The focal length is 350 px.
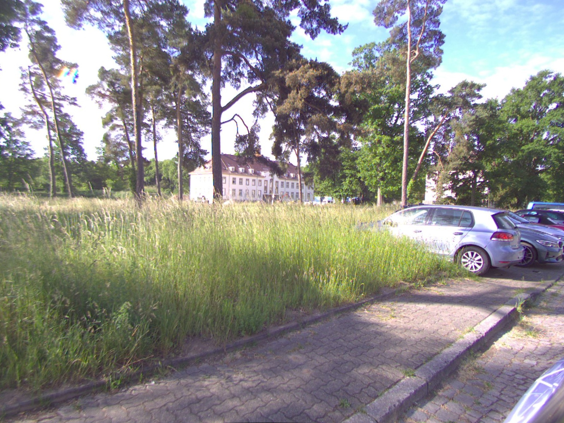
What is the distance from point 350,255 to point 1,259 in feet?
14.8

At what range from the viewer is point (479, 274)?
300 inches

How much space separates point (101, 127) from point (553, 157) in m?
86.5

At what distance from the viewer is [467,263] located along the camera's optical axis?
757cm

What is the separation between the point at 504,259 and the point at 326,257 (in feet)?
13.6

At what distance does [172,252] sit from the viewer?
4171mm

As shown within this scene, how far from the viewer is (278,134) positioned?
16.1 meters

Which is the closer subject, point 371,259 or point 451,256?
point 371,259

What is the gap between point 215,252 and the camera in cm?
436

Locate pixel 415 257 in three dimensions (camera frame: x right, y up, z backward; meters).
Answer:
(2.52, -0.84, -6.77)

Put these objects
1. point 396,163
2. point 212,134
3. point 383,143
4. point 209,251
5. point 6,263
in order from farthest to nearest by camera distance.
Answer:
point 396,163
point 383,143
point 212,134
point 209,251
point 6,263

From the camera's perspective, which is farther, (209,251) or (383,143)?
(383,143)

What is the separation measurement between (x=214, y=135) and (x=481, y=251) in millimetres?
10546

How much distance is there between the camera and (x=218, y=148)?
14641 mm

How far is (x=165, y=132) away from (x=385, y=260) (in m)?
50.5

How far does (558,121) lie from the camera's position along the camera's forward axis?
2634 inches

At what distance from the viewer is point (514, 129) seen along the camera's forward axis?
67.7 metres

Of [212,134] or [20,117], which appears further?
[20,117]

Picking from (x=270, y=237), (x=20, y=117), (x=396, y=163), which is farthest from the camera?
(x=396, y=163)

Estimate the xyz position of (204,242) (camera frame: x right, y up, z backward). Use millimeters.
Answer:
(-1058, -413, -4760)

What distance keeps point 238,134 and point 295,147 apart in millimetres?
2561

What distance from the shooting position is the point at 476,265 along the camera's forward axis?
7.71m

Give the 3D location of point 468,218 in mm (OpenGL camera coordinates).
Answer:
(4152, -148, -8019)
